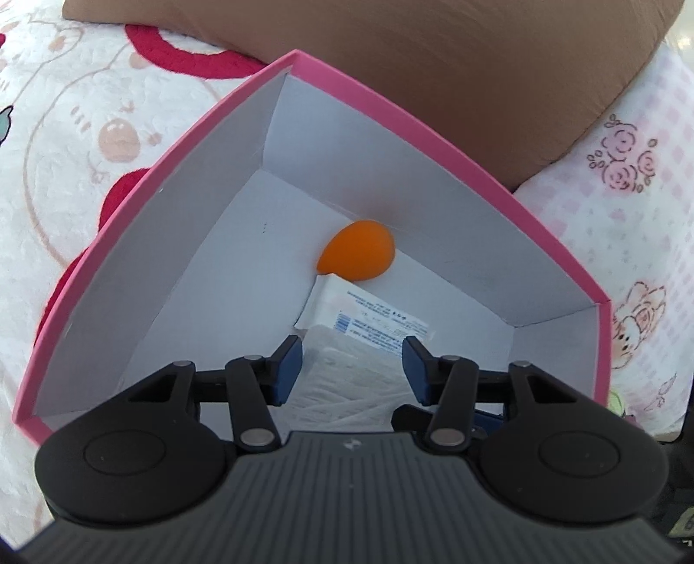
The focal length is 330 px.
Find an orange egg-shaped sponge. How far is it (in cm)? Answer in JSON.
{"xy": [358, 256], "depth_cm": 20.4}
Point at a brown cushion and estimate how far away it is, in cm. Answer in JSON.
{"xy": [434, 70], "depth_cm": 22.4}
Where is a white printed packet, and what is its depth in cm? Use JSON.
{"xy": [369, 317], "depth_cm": 20.0}
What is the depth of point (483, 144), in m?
0.265
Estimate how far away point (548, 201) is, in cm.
24.8
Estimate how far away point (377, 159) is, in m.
0.184
